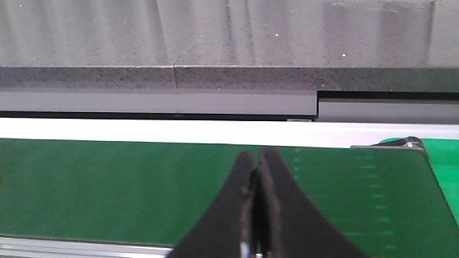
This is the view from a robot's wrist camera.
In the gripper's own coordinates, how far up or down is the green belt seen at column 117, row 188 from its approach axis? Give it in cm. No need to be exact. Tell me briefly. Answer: Shift 17 cm down.
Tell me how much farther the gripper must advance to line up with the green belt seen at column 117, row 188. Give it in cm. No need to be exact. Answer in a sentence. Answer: The along-axis distance from the fingertips to the green belt seen at column 117, row 188 works out to 23 cm.
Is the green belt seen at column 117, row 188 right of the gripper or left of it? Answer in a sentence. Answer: With the gripper as reference, the green belt seen at column 117, row 188 sits to the left.
